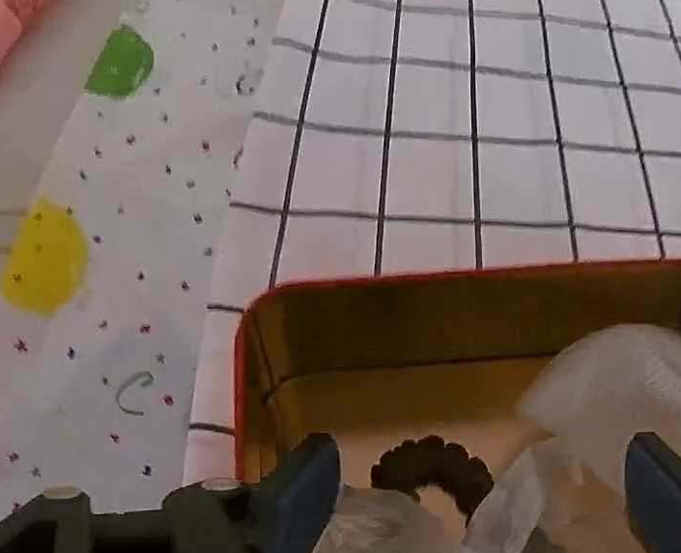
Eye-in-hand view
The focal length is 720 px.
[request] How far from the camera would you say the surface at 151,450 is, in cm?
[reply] roughly 23.3 centimetres
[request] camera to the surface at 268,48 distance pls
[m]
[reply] roughly 0.348 metres
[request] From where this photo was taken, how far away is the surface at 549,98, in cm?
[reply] roughly 32.3 centimetres
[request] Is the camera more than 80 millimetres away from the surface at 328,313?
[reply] yes
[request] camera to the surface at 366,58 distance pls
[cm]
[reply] roughly 33.6 centimetres
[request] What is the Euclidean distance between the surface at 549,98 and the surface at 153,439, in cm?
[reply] roughly 22.9 centimetres
